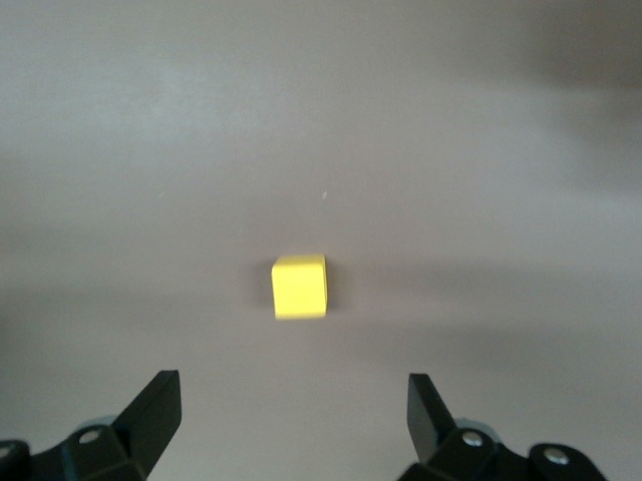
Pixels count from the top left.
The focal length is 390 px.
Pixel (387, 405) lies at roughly 44.4 cm from the camera.
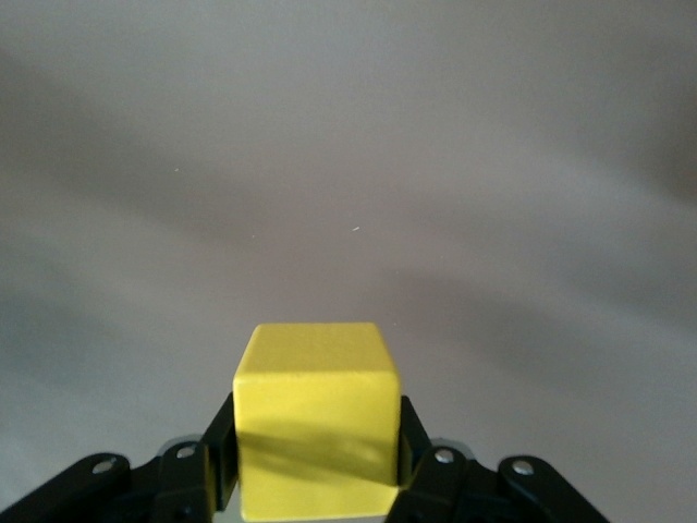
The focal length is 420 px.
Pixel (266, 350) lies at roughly 14.9 cm from the camera.
